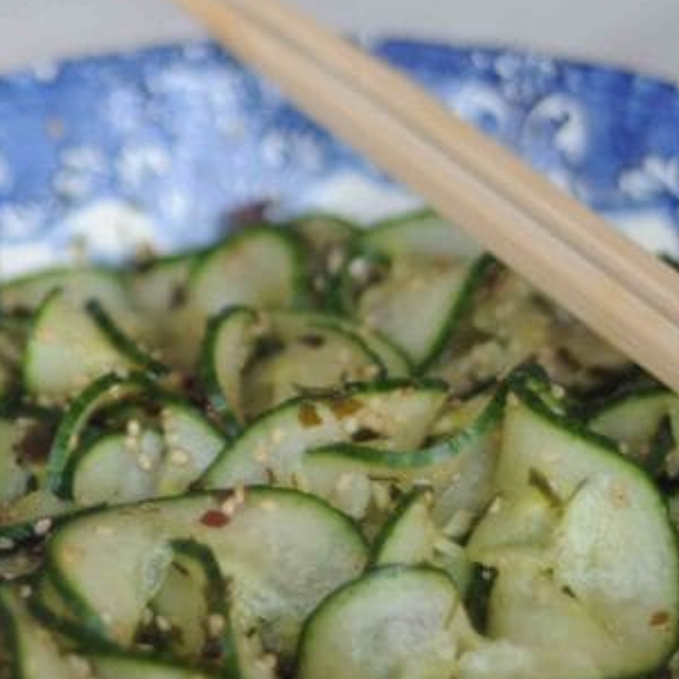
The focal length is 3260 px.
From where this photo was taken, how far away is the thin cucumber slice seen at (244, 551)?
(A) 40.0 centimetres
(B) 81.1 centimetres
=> A
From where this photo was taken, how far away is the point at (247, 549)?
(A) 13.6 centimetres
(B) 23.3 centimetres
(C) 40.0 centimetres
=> C
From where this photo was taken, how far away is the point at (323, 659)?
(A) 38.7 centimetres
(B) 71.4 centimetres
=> A
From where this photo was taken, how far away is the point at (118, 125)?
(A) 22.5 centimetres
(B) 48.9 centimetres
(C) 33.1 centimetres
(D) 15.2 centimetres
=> B
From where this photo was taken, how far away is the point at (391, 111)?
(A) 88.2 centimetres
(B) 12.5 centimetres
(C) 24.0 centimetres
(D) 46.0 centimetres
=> D
